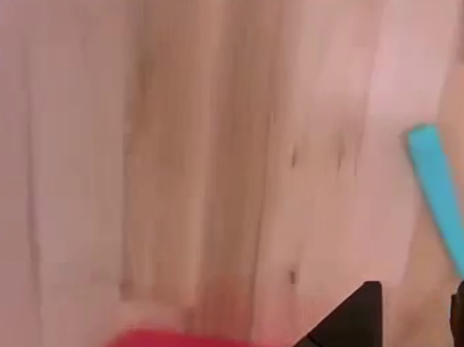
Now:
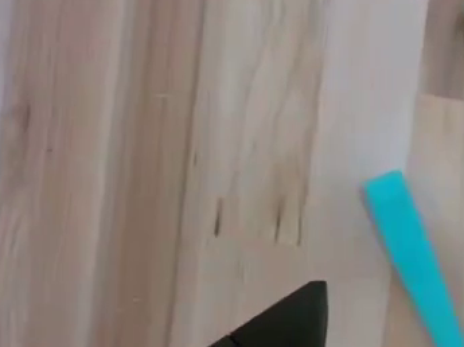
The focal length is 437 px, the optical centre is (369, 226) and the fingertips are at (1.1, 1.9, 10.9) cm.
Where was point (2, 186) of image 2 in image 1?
[130, 125]
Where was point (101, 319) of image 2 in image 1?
[209, 235]
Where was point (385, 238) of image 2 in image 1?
[421, 176]
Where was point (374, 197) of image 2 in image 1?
[413, 144]
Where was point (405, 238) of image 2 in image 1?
[435, 176]
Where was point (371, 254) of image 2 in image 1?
[406, 184]
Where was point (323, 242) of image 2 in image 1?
[373, 175]
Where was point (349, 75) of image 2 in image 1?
[399, 44]
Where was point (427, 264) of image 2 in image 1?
[449, 195]
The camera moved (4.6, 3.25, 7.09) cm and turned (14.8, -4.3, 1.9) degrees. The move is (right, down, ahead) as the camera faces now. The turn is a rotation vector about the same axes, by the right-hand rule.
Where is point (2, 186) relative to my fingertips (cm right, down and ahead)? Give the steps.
Same point in image 1: (130, 125)
Lens distortion: small
Without the rotation = (130, 125) rotated by (-14.8, 4.3, -1.9) degrees = (175, 248)
Parallax in x = 175 - 2 = 173 px
Pixels from centre = 175 - 369 = -194 px
Depth = (focal length × move right - pixels from centre × move ahead) / parallax = (437 × 4.6 - (-194) × 7.09) / 173 = (2010.2 - (-1375.46)) / 173 = 3385.66 / 173 = 19.6 cm
Right of the camera ≈ -16.7 cm
Down from the camera ≈ -1.8 cm
Offset = (right, down, depth) - fingertips = (-16.7, -1.8, 19.6) - (1.1, 1.9, 10.9) = (-17.8, -3.7, 8.7) cm
If I closed now, would that point be between the fingertips? no
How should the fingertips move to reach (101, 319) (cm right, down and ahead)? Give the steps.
Same point in image 1: (209, 235)
Lens distortion: small
Without the rotation = (209, 235) rotated by (-14.8, 4.3, -1.9) degrees = (242, 354)
Parallax in x = 242 - 101 = 141 px
Pixels from centre = 242 - 369 = -127 px
Depth = (focal length × move right - pixels from centre × move ahead) / parallax = (437 × 4.6 - (-127) × 7.09) / 141 = (2010.2 - (-900.43)) / 141 = 2910.63 / 141 = 20.6 cm
Right of the camera ≈ -12.8 cm
Down from the camera ≈ 4.4 cm
Offset = (right, down, depth) - fingertips = (-12.8, 4.4, 20.6) - (1.1, 1.9, 10.9) = (-13.9, 2.5, 9.7) cm
If I closed now, would that point be between the fingertips? no
